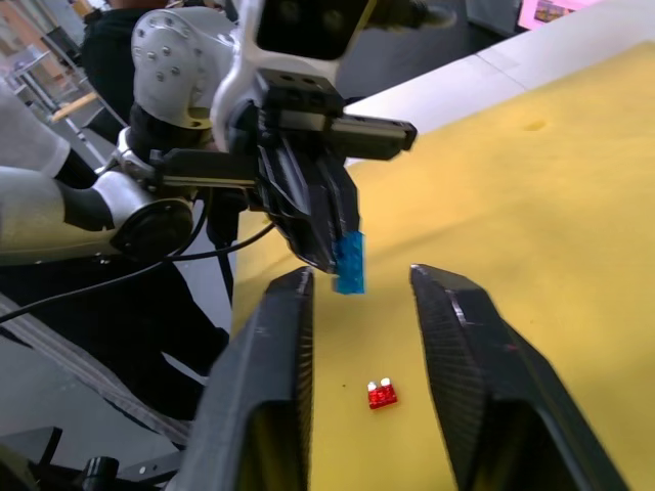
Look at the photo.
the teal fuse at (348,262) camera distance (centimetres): 13
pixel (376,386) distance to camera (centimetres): 26
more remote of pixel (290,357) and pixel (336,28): pixel (336,28)
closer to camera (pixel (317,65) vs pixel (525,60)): pixel (317,65)
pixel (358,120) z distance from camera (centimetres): 18
